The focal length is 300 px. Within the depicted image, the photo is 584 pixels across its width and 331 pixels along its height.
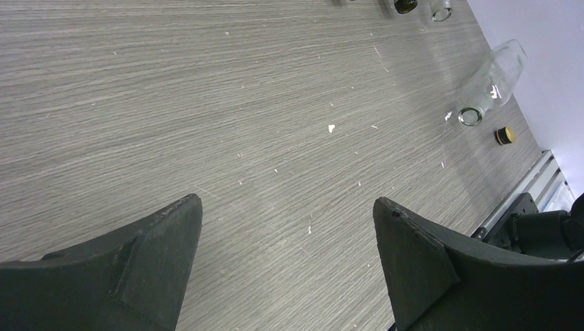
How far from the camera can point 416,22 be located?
1.511ft

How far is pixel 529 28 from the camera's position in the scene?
568 millimetres

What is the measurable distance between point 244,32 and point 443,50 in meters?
0.362

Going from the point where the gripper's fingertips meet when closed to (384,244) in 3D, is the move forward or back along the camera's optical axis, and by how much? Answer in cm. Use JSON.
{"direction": "back", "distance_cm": 1.9}

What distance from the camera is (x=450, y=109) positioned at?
1.445 ft

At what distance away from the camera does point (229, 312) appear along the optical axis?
7.97 inches

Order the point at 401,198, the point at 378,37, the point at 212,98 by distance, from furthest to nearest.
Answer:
1. the point at 378,37
2. the point at 401,198
3. the point at 212,98

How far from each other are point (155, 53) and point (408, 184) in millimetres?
285

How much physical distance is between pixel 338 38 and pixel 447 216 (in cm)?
25.2

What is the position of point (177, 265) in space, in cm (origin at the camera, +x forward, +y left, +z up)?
(11.8, 4.5, -3.9)

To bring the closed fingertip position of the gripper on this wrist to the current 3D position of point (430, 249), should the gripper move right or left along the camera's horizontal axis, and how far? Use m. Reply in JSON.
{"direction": "right", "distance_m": 0.044}

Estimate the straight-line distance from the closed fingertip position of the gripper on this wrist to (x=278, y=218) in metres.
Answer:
0.096

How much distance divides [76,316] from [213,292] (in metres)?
0.146

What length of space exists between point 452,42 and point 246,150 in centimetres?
45.8

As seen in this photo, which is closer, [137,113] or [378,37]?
[137,113]

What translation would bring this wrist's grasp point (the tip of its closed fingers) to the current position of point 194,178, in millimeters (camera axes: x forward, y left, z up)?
(66, 68, 10)

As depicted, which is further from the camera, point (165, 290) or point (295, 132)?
point (295, 132)

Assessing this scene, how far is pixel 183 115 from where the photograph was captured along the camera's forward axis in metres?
0.224

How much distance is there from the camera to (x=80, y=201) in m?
0.176

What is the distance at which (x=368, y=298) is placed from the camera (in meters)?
0.267

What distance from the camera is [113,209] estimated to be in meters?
0.184

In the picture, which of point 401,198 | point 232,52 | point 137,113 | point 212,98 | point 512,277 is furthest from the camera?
point 401,198

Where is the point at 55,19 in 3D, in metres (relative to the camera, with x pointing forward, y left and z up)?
(0.196, 0.157, 0.098)

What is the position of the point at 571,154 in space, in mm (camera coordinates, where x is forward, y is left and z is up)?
(592, -562, 25)

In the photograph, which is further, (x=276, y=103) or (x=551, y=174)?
(x=551, y=174)

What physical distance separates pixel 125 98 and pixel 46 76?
0.045 m

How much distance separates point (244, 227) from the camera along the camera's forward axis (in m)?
0.225
